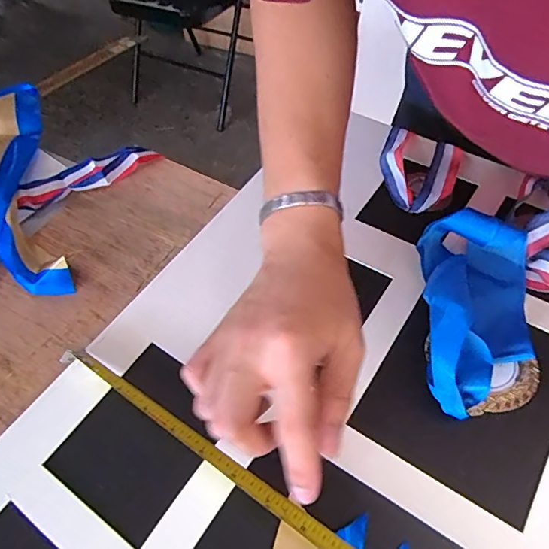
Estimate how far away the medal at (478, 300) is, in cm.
33.0
